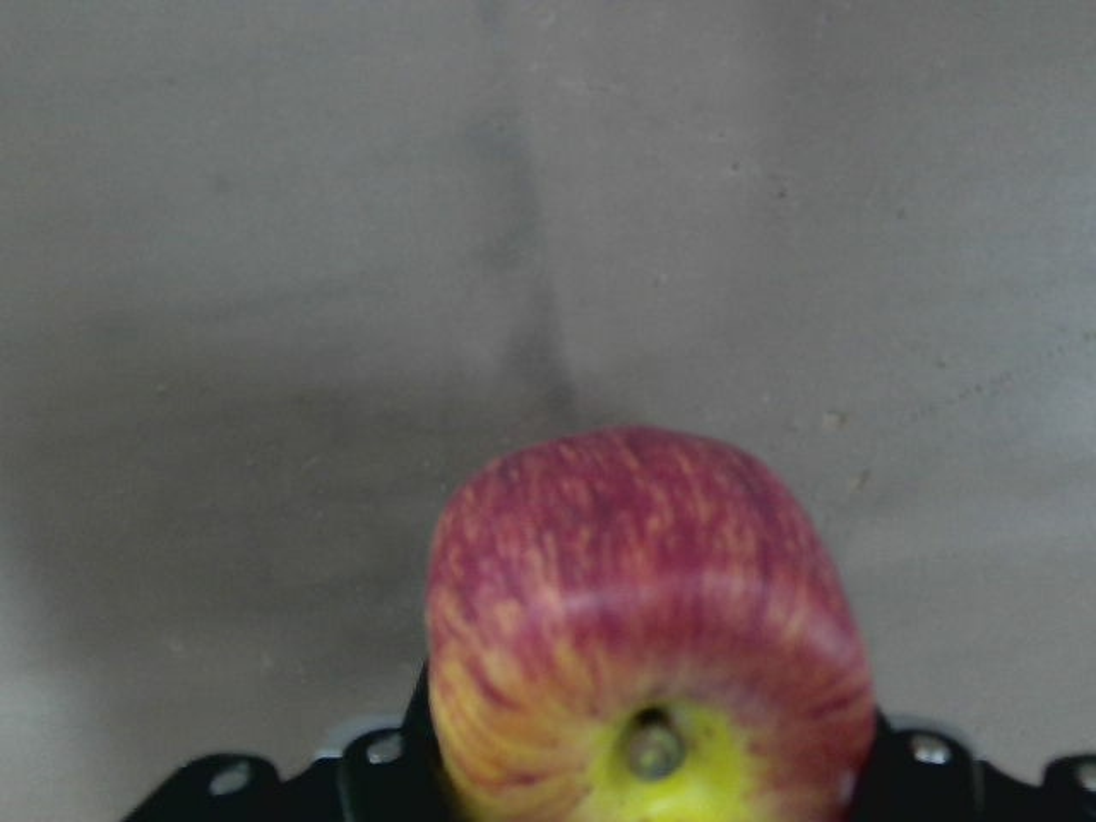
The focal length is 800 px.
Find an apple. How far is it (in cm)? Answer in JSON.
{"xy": [648, 658], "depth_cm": 9.4}
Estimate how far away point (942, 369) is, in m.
0.145
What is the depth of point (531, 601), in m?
0.095
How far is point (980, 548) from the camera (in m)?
0.156
